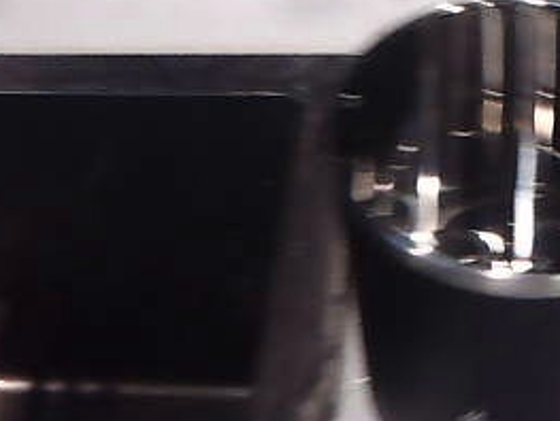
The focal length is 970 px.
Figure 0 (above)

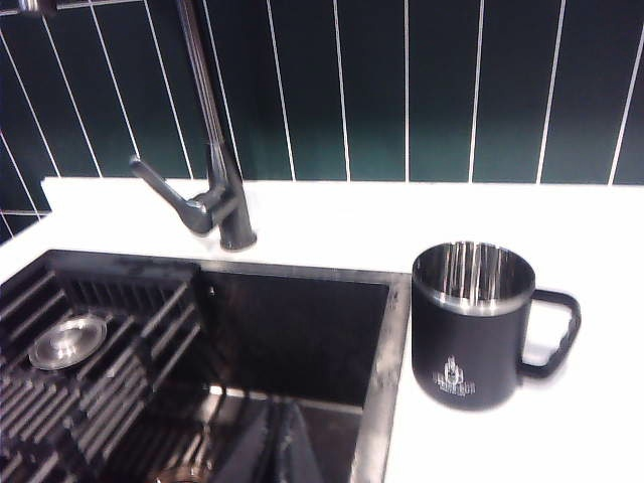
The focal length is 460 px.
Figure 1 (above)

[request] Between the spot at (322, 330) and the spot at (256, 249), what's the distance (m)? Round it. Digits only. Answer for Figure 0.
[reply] 0.12
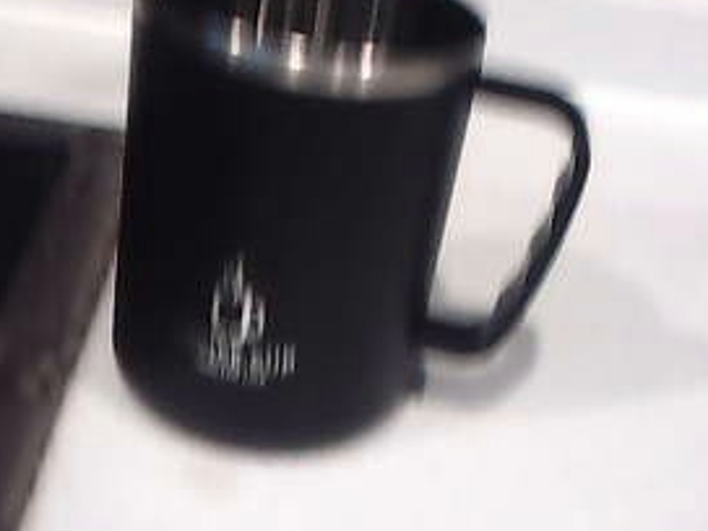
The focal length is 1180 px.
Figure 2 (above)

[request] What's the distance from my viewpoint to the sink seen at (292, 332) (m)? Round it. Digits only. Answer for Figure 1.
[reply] 0.56
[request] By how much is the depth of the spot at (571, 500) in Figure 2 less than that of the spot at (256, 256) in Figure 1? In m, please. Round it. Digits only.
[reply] 0.27
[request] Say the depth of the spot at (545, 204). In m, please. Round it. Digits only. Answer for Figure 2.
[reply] 0.46
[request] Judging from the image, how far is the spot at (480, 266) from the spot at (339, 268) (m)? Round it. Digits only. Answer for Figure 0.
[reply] 0.13
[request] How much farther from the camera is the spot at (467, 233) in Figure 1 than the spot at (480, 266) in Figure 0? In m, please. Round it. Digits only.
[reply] 0.39
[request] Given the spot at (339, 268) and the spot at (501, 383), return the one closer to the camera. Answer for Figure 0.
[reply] spot at (501, 383)
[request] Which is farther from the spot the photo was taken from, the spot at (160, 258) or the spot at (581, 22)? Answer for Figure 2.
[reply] spot at (581, 22)
